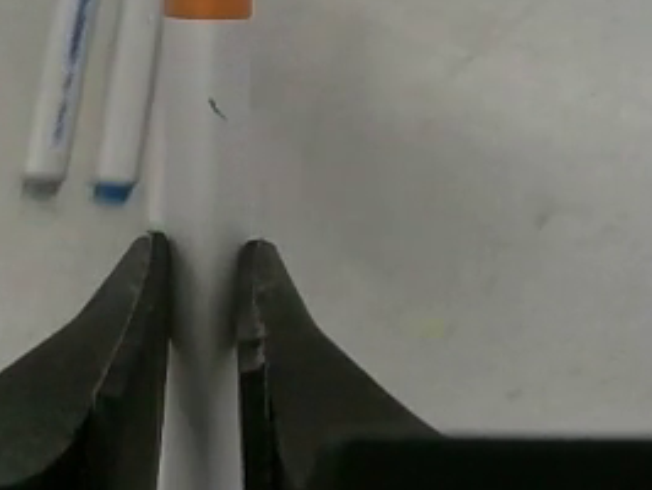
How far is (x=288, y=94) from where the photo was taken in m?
0.268

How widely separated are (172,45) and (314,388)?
0.196ft

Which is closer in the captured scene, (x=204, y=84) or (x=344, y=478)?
(x=344, y=478)

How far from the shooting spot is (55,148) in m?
0.270

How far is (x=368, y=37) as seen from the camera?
0.866ft

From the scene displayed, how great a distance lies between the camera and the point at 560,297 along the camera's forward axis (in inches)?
10.49

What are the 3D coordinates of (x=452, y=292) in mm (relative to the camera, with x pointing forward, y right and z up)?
(270, 34, -13)

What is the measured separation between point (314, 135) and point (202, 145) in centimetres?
14.1

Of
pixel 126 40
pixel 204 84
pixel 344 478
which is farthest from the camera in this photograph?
pixel 126 40

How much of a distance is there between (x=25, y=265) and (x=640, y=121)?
0.588 ft

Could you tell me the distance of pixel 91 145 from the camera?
10.85 inches

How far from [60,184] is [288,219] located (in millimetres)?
69

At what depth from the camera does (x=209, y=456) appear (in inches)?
5.73

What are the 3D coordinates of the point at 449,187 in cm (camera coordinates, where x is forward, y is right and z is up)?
(26.6, 3.4, 1.6)

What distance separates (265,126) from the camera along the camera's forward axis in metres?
0.270

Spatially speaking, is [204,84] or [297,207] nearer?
[204,84]

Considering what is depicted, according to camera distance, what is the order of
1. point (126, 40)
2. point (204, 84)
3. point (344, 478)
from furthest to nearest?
point (126, 40) > point (204, 84) > point (344, 478)

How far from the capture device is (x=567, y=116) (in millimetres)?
261

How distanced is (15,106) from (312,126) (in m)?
0.089

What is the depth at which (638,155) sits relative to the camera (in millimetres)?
260

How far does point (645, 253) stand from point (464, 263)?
4.7cm

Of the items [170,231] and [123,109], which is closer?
[170,231]

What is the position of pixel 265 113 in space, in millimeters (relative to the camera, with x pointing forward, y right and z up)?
(270, -17, 37)
